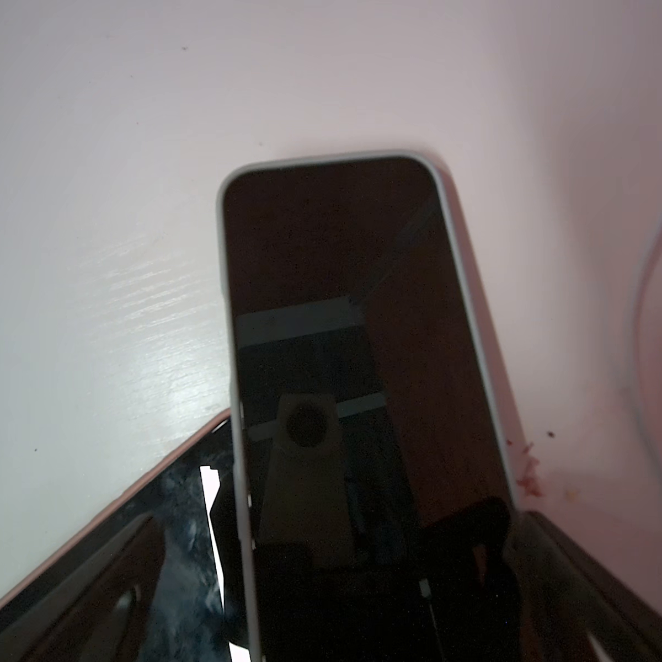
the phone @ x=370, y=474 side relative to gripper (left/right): right
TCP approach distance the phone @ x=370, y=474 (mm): 20
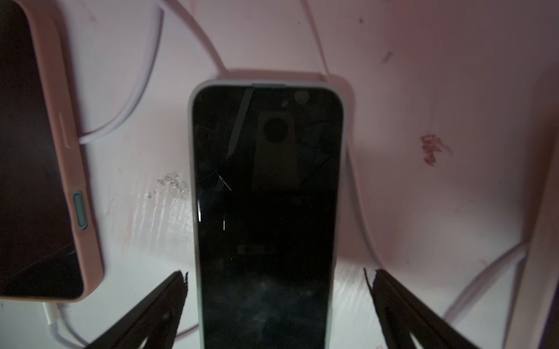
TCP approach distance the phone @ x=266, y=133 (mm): 32
